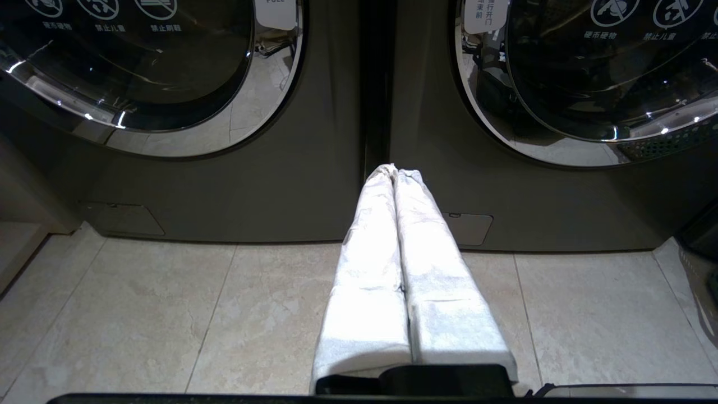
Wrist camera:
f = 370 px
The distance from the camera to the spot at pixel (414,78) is 54.9cm.
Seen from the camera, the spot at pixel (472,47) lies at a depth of 49.4cm.
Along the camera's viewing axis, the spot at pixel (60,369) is 76.0cm out.
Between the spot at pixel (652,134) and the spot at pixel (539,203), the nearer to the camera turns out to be the spot at pixel (652,134).
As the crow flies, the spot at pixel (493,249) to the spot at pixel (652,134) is 39.3cm.
